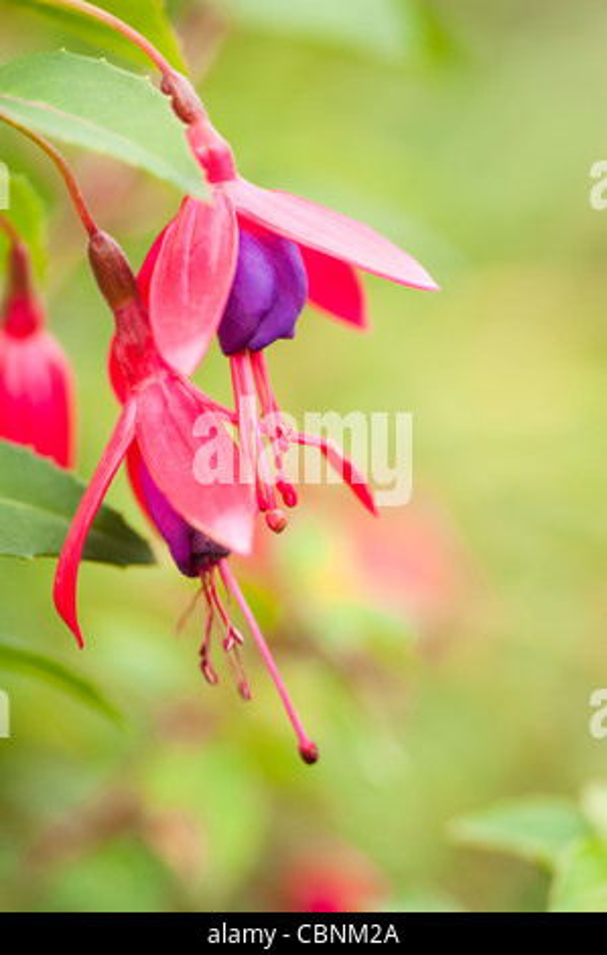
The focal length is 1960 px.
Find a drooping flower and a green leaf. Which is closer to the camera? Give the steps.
Drooping flower: at (258, 293), depth ≈ 22.4 cm
Green leaf: at (524, 830), depth ≈ 30.8 cm
Depths: 22.4 < 30.8
Answer: drooping flower
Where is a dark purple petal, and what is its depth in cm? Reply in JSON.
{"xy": [262, 293], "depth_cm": 22.4}
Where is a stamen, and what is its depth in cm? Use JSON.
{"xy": [271, 663], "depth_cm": 22.3}
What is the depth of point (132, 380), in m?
0.233
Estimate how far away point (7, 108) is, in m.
0.218
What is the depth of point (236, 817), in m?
0.391
